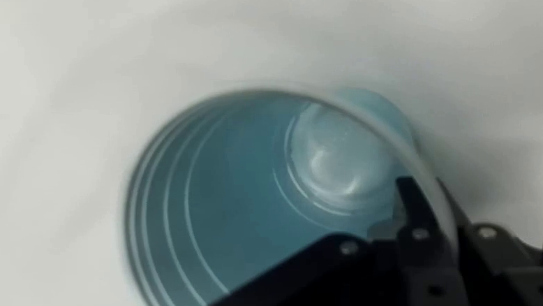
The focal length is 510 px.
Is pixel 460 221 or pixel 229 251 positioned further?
pixel 229 251

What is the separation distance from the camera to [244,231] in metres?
0.224

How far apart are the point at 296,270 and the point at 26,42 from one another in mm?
260

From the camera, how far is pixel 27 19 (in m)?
0.305

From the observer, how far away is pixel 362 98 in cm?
24.6

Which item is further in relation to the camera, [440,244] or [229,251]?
[229,251]

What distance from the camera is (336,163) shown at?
247 millimetres

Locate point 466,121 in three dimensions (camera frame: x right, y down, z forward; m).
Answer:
(0.093, -0.015, 0.236)

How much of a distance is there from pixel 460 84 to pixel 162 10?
15.7 cm

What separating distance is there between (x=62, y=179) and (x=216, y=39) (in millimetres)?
132

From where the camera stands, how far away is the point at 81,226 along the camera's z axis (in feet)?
1.065

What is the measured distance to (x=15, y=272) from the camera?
0.348 m

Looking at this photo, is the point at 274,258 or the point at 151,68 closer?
the point at 274,258

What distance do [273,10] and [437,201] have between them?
14.8 centimetres

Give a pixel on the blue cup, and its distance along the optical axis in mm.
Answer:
[239,202], 228 mm

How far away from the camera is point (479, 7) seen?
0.733 ft

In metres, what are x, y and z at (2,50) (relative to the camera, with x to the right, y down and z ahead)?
(-0.154, -0.059, 0.315)

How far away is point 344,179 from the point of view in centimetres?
24.7
